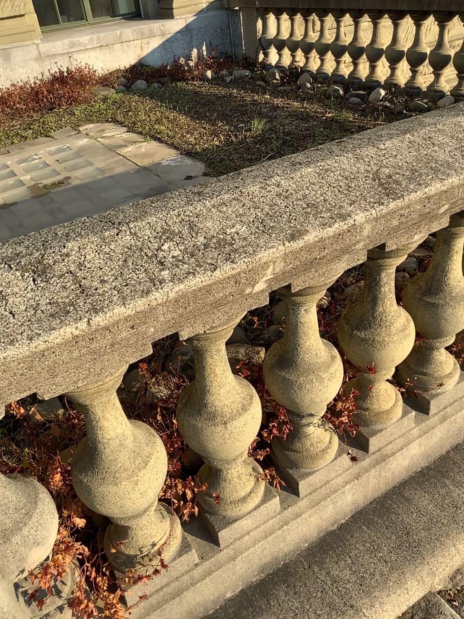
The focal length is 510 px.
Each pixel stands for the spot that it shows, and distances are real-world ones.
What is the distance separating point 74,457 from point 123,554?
0.29 m

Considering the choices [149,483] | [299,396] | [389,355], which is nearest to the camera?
[149,483]

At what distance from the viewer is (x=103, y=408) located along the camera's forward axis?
1012 mm

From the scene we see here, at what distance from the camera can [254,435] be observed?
4.06ft

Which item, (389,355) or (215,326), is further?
(389,355)

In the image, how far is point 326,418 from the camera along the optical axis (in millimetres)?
1404

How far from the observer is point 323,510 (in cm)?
147

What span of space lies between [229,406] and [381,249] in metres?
0.51

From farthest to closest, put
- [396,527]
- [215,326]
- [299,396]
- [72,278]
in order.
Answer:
[396,527], [299,396], [215,326], [72,278]

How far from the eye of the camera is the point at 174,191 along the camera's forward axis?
102 centimetres

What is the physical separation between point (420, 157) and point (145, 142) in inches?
138

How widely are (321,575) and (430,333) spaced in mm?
753

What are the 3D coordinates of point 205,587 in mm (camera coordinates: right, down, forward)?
(-65, 722, 1301)

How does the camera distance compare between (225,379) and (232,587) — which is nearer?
(225,379)

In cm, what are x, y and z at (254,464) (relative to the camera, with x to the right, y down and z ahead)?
(6, 43, 137)

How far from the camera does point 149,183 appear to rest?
343 centimetres

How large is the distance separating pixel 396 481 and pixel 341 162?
3.51 ft

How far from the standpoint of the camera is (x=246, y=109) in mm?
4621

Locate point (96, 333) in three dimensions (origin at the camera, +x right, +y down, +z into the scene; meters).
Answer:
(-0.19, 0.04, 0.75)

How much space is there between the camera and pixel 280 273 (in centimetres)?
93

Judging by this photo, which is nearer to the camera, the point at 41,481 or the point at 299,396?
the point at 41,481

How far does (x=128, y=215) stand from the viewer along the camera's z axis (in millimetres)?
932

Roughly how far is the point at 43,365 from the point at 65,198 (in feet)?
8.97
